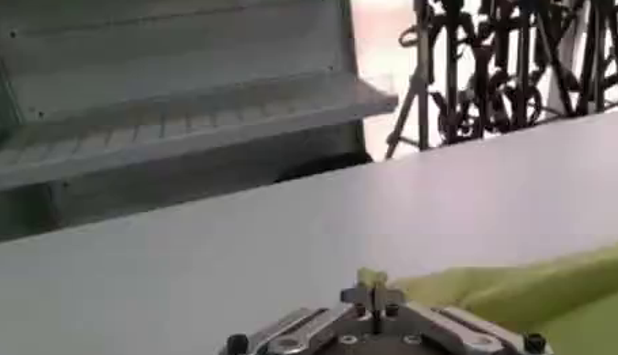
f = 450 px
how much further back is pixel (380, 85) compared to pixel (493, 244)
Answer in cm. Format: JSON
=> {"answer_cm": 74.4}
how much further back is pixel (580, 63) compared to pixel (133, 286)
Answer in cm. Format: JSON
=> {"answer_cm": 110.0}
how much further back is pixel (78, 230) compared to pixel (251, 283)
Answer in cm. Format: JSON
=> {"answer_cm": 12.2}
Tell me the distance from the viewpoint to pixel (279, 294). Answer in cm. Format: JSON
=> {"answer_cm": 35.5}
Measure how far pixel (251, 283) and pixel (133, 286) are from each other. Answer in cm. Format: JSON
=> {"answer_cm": 10.2}
